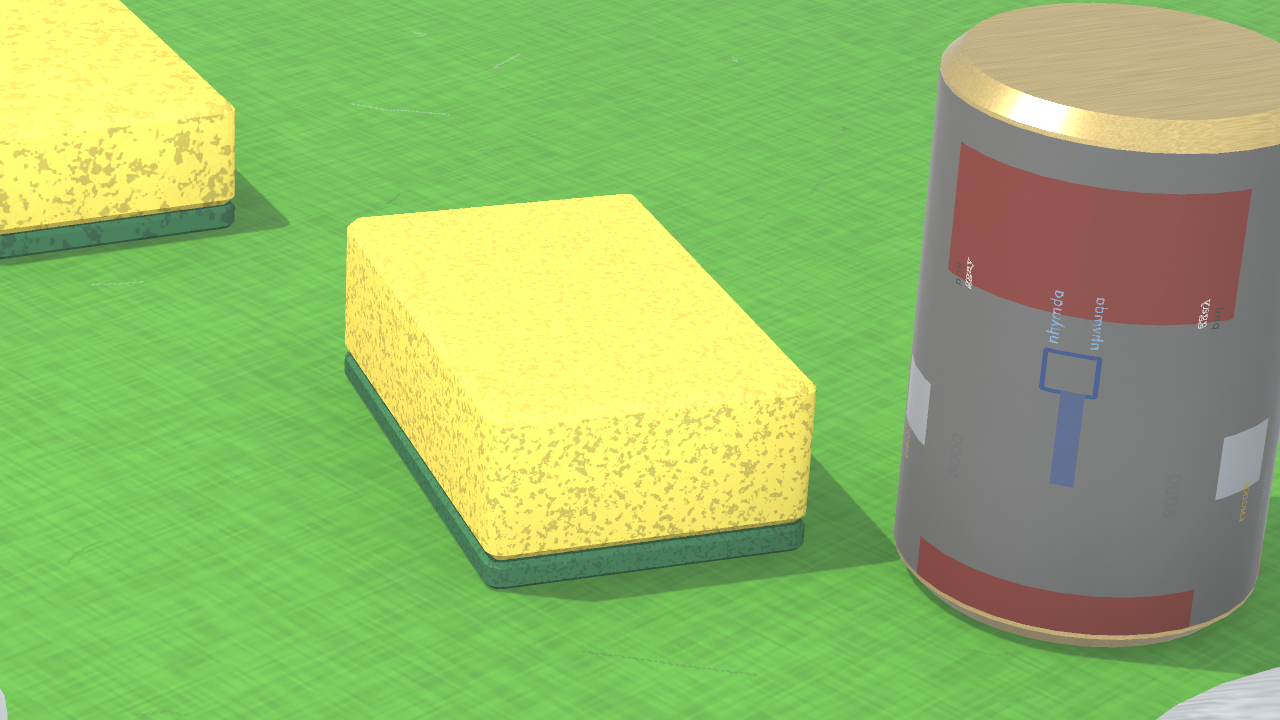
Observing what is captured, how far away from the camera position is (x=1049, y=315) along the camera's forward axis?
602 mm

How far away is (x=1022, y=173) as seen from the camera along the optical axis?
595 mm

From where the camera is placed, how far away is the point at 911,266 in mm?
801

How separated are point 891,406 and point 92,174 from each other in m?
0.202

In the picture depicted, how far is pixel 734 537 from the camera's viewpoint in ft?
2.147

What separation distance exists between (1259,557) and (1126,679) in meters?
0.046

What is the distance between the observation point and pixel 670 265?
697 millimetres

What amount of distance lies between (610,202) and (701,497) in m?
0.104

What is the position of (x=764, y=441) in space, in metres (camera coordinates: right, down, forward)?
(0.025, 0.016, 0.647)

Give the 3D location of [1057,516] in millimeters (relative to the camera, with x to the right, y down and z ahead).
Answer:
(80, 30, 618)

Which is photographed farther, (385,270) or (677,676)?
(385,270)

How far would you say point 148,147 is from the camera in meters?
0.780

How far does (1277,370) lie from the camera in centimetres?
62.1

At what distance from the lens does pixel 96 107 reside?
2.556 feet

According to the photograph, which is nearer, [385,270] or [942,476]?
[942,476]

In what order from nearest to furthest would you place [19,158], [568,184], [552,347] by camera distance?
[552,347], [19,158], [568,184]

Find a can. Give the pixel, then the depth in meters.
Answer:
(1096,325), 0.600 meters

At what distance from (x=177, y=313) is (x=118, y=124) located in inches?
2.11
